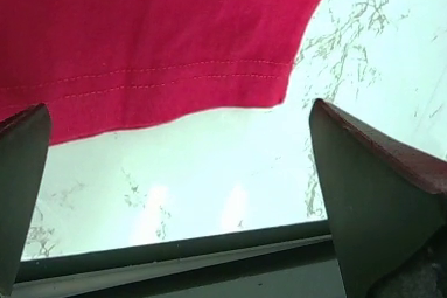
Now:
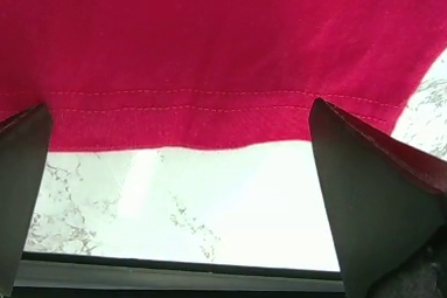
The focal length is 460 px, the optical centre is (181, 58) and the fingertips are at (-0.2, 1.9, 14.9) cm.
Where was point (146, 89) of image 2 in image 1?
[85, 75]
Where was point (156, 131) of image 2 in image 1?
[98, 115]
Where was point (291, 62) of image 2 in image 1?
[204, 35]
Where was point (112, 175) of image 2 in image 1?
[68, 162]
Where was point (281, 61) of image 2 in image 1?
[196, 35]
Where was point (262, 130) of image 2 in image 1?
[187, 101]
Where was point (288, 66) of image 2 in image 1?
[202, 38]
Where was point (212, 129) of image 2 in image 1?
[147, 105]
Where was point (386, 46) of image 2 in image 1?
[273, 13]
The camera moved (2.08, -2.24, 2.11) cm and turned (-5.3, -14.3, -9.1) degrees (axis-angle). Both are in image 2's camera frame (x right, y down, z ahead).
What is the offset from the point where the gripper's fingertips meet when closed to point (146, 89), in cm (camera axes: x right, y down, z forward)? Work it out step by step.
Same point in image 1: (85, 75)
Lens distortion: small
With the camera's turn undone = (85, 75) rotated by (5.3, 14.3, 9.1) degrees = (203, 26)
Disparity in y = 26 - 89 = -63 px
Pixels from centre = 26 - 58 = -32 px
Depth = (focal length · move down - pixels from centre · move ahead) / disparity = (460 · (-2.24) - (-32) · 2.11) / (-63) = (-1030.4 - (-67.52)) / (-63) = -962.88 / (-63) = 15.3 cm
Right of the camera = (x - centre x) · depth / focal length = (146 - 181) · 15.3 / 460 = -1.2 cm
Down from the camera = (y - centre y) · depth / focal length = (89 - 58) · 15.3 / 460 = 1.0 cm
From the fingertips = (right, down, depth) - fingertips = (-1.2, 1.0, 15.3) - (-0.2, 1.9, 14.9) = (-1.0, -0.9, 0.4) cm
Between the fingers? maybe
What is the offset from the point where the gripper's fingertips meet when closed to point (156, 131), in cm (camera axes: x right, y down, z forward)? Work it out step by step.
Same point in image 1: (98, 115)
Lens distortion: small
With the camera's turn undone = (98, 115) rotated by (5.3, 14.3, 9.1) degrees = (209, 67)
Disparity in y = 67 - 131 = -64 px
Pixels from centre = 67 - 58 = 9 px
Depth = (focal length · move down - pixels from centre · move ahead) / disparity = (460 · (-2.24) - 9 · 2.11) / (-64) = (-1030.4 - 18.99) / (-64) = -1049.39 / (-64) = 16.4 cm
Right of the camera = (x - centre x) · depth / focal length = (156 - 181) · 16.4 / 460 = -0.9 cm
Down from the camera = (y - centre y) · depth / focal length = (131 - 58) · 16.4 / 460 = 2.6 cm
From the fingertips = (right, down, depth) - fingertips = (-0.9, 2.6, 16.4) - (-0.2, 1.9, 14.9) = (-0.7, 0.7, 1.5) cm
Between the fingers? maybe
